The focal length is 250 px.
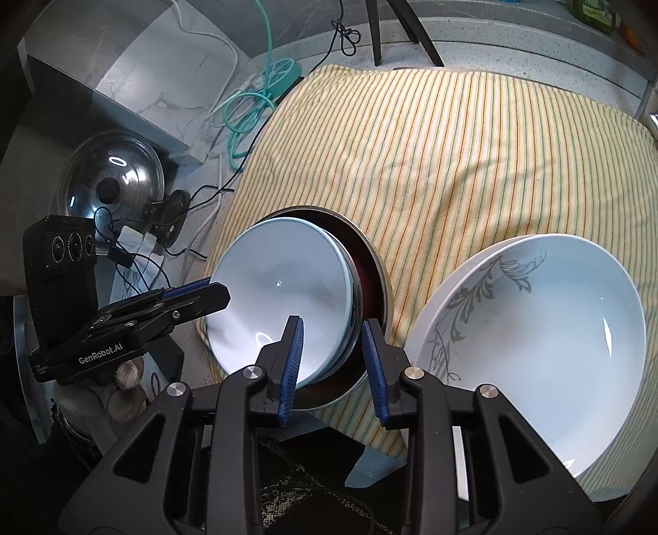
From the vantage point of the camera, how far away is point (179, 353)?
14.84 inches

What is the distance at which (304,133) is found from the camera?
0.29m

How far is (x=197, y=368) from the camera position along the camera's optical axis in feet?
1.16

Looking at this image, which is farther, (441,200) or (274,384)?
(441,200)

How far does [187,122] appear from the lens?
416mm

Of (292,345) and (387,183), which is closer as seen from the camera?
(292,345)

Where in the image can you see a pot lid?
[110, 181]

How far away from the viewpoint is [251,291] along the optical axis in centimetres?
17.5

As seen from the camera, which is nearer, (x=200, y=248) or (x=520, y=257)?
(x=520, y=257)

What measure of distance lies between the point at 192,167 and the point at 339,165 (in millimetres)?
434

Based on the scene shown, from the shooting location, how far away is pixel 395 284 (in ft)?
0.68

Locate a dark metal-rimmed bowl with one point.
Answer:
[374, 270]

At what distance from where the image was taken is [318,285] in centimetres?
15.5

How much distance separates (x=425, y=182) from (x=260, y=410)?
0.707 feet

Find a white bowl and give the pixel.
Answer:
(547, 342)

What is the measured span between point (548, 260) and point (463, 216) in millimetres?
82

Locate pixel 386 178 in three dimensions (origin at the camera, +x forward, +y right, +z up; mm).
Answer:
(228, 53, 87)

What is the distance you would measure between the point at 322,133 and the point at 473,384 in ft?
0.99

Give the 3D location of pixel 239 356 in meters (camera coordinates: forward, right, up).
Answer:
(0.157, -0.061, -0.057)

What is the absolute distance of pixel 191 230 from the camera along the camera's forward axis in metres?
0.43

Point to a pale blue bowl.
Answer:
(283, 295)

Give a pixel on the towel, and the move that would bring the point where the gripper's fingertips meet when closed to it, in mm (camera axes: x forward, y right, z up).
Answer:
(452, 164), offset (69, 109, 132)
